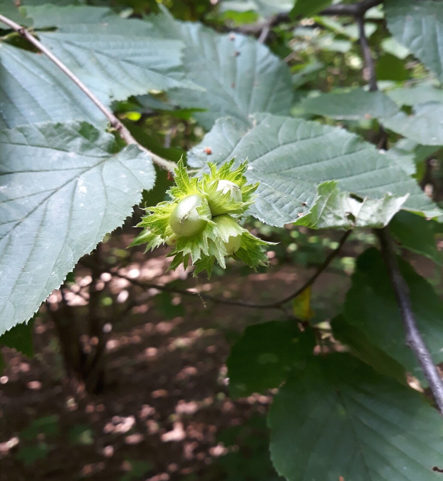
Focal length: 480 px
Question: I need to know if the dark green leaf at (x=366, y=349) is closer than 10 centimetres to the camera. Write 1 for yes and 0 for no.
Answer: 0

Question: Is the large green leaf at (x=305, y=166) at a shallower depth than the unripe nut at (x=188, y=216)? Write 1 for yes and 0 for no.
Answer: 0

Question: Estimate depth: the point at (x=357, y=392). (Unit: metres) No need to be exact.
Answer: Close to 0.23 metres.

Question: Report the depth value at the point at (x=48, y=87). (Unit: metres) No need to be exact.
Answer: Roughly 0.21 metres.

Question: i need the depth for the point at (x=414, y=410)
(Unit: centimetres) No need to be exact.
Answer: 21 centimetres, roughly.

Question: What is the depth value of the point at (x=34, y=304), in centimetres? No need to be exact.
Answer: The camera is 16 centimetres from the point at (x=34, y=304).

